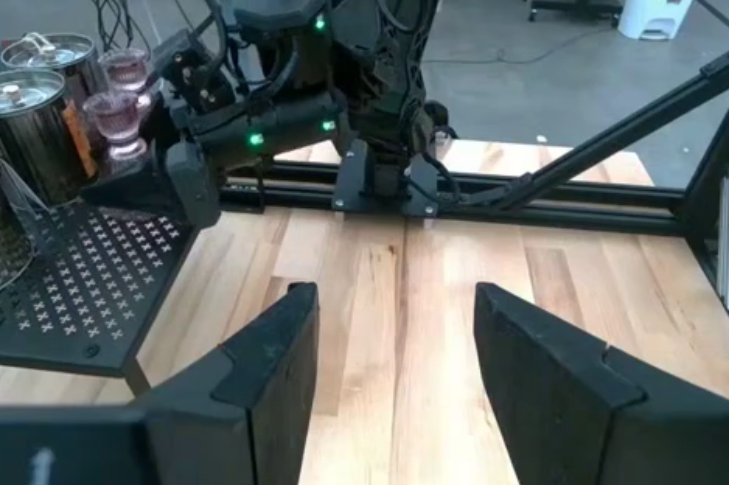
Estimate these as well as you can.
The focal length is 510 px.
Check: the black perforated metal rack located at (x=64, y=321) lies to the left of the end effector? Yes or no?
yes
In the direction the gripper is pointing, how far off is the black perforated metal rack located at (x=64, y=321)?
7.5 in
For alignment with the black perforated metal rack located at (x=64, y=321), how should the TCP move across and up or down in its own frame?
7.9 in left; 4.6 in down
